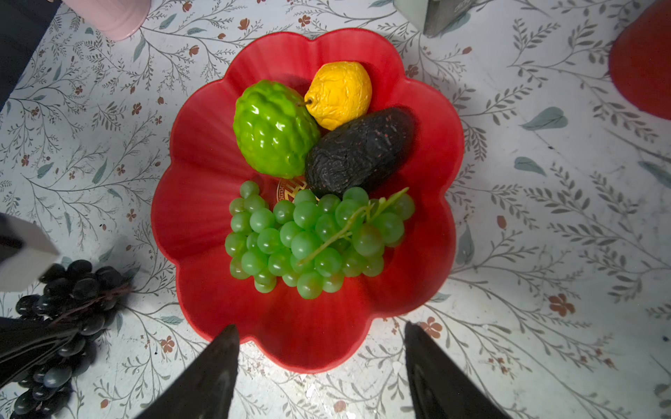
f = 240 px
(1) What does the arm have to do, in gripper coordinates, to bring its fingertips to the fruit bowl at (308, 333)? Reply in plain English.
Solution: It's 9 millimetres left, 71 millimetres down and 53 millimetres forward.
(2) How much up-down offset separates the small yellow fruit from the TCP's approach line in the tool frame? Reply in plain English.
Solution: Jog 77 millimetres up.
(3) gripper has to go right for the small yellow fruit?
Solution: yes
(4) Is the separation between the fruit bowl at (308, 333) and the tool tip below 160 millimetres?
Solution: yes
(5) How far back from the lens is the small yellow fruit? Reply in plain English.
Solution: It's roughly 175 millimetres from the lens.
